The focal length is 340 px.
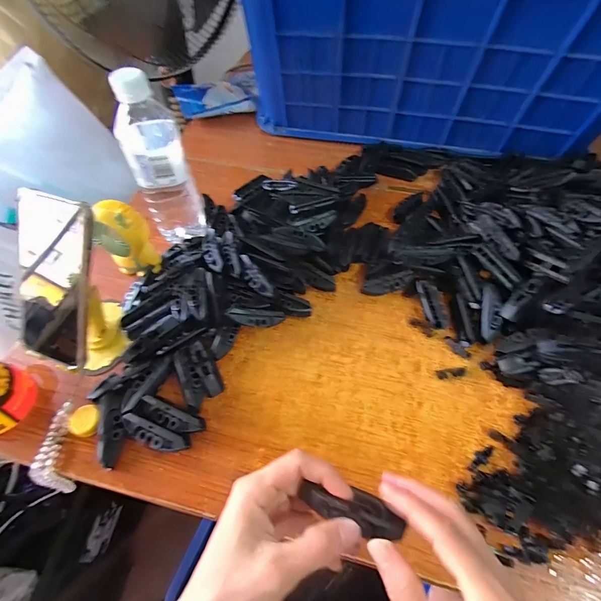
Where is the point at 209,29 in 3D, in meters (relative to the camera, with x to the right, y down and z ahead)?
(-0.174, -0.519, 0.654)

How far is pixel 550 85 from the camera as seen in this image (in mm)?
482

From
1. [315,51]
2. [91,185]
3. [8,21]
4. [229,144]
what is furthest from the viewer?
[91,185]

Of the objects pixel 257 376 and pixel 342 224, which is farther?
pixel 342 224

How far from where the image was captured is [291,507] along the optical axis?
0.24 m

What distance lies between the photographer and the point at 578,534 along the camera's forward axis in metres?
0.29

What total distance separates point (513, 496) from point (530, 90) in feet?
1.75

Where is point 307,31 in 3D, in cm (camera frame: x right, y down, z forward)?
(1.0, -37.7, 47.8)

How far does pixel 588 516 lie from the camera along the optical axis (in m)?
0.29

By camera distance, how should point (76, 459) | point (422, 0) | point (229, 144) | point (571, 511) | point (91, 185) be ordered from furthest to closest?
point (91, 185) > point (229, 144) > point (422, 0) > point (76, 459) > point (571, 511)

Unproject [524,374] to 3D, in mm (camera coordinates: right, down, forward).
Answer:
(244, 81, 372)

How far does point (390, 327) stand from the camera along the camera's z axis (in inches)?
16.68

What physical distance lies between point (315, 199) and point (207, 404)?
1.027 feet

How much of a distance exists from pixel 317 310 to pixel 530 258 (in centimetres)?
27.2

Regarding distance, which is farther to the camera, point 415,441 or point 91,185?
point 91,185

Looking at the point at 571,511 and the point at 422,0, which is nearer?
the point at 571,511

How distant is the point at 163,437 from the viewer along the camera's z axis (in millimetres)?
331

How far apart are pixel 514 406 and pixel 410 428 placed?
11.8 centimetres

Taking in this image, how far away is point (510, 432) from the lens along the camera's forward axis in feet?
1.15

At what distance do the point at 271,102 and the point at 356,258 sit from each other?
34.7 centimetres

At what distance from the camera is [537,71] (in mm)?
469

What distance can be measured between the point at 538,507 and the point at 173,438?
339 mm

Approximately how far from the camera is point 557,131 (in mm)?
537
